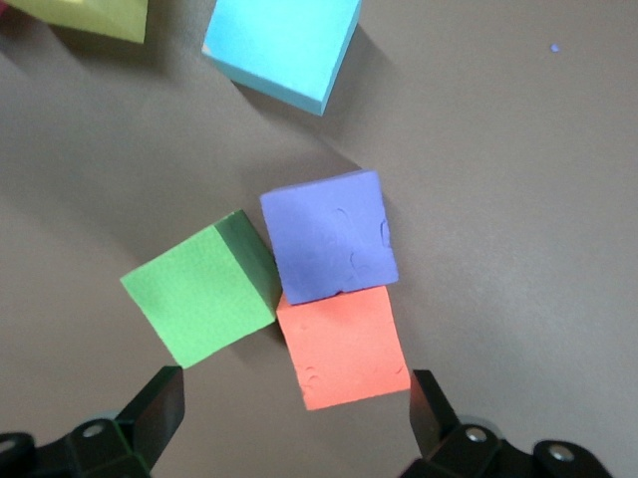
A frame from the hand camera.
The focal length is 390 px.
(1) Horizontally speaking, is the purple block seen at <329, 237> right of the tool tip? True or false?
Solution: True
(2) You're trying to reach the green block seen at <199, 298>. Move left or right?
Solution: The answer is left.
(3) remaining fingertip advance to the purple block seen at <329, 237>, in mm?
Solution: 33 mm forward.
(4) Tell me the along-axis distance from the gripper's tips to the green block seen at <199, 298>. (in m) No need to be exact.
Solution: About 0.04 m, forward only.
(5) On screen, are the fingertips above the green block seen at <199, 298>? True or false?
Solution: False.
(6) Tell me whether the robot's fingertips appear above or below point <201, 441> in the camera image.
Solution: The robot's fingertips appear above point <201, 441> in the camera image.
